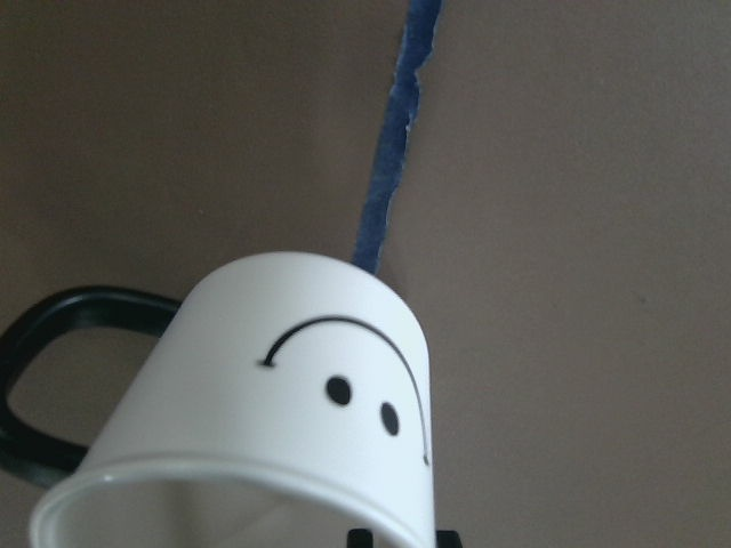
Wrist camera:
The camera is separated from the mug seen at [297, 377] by 5 in.
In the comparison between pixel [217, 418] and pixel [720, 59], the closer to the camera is pixel [217, 418].
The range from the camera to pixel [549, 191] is 7 in.
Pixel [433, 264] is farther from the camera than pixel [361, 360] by 2 in.
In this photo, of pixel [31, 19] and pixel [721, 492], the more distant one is pixel [721, 492].
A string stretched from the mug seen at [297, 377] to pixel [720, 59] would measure 6 in.
